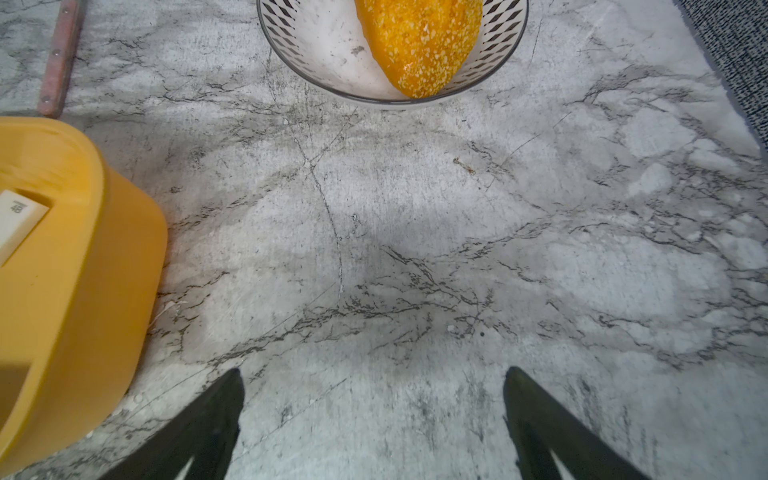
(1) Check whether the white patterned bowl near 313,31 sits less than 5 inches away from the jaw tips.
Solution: no
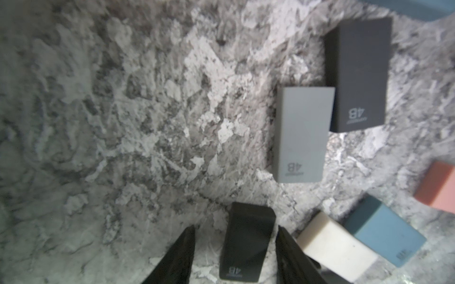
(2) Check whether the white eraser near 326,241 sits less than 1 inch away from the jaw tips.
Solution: no
